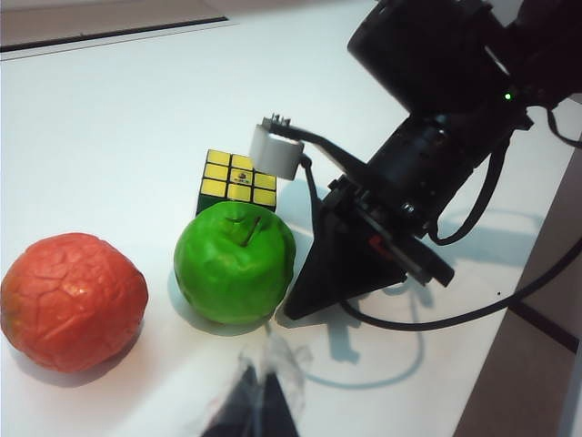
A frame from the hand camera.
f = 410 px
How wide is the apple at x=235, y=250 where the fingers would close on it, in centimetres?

7.5cm, roughly.

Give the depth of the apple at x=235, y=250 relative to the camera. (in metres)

Approximately 0.251m.

